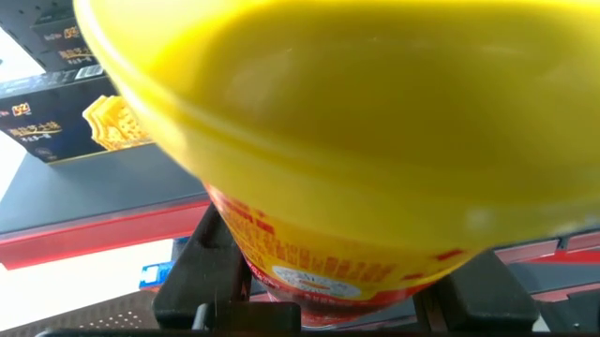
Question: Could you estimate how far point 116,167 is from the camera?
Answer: roughly 363 mm

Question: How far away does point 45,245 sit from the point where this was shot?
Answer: roughly 331 mm

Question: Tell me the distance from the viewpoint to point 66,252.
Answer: roughly 339 mm

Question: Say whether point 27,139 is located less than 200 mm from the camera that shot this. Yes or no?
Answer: no

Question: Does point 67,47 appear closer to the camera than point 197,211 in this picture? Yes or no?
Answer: no

